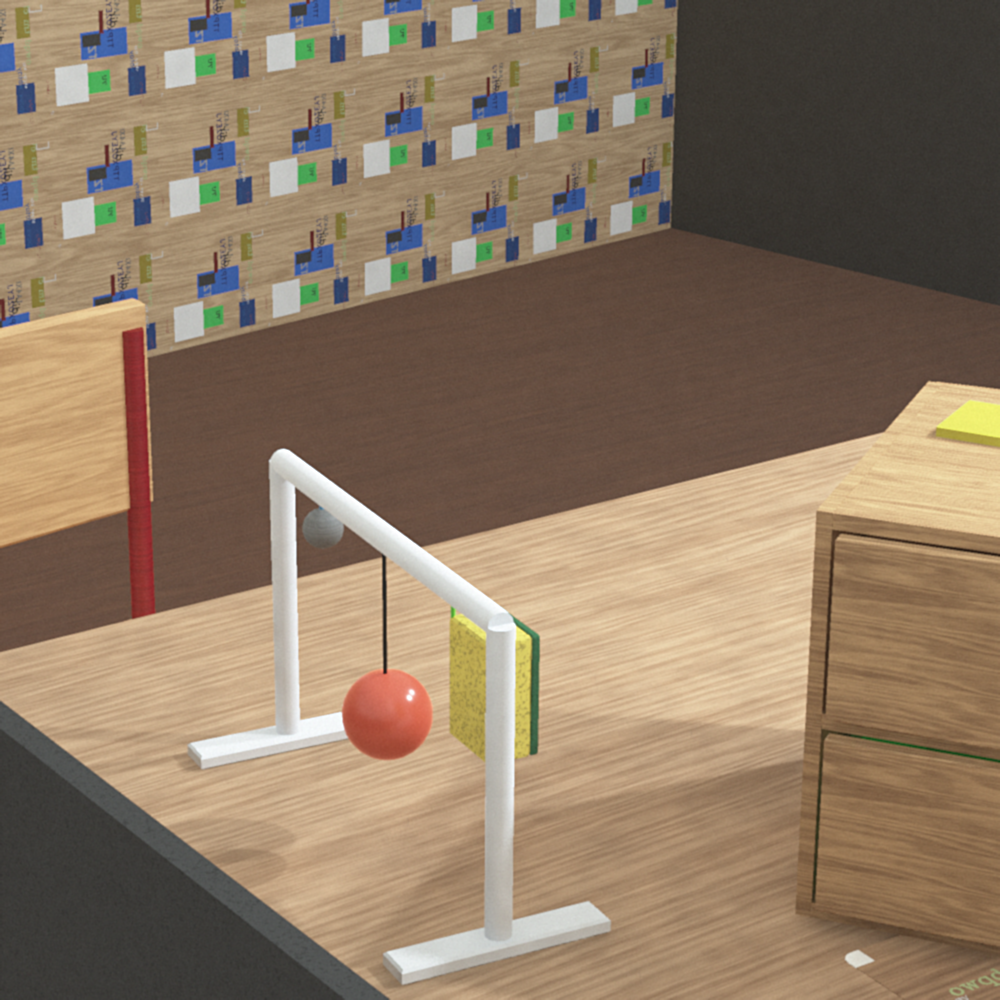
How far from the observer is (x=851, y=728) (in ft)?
5.764

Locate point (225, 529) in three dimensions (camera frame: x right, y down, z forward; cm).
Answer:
(-49.6, 5.3, 466.5)

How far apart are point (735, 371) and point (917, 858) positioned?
3.887 meters

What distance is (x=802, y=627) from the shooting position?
231.1 cm

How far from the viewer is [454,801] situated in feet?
6.502

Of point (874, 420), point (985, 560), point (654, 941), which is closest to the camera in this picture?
point (985, 560)

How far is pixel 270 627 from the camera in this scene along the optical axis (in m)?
2.302

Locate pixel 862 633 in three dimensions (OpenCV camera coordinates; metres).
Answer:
(0.241, 0.089, 1.718)

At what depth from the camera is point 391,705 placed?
73.02 inches

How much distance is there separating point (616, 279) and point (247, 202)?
3.346ft

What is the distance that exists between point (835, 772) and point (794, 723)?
0.361 meters

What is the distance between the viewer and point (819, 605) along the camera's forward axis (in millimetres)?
1737

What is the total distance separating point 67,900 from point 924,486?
638 mm

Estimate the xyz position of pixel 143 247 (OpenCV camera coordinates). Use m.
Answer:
(-0.770, -0.545, 5.582)

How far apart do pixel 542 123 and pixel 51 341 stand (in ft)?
11.885

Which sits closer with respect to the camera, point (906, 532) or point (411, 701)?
point (906, 532)

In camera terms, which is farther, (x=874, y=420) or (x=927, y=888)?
(x=874, y=420)

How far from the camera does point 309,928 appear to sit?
179.6 cm

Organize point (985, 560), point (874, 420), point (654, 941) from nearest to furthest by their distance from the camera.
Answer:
point (985, 560)
point (654, 941)
point (874, 420)

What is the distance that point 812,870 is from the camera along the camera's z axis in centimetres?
180.3

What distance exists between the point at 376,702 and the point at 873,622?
1.217ft

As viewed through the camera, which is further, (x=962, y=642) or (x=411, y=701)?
(x=411, y=701)

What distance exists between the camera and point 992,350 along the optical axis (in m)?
5.764
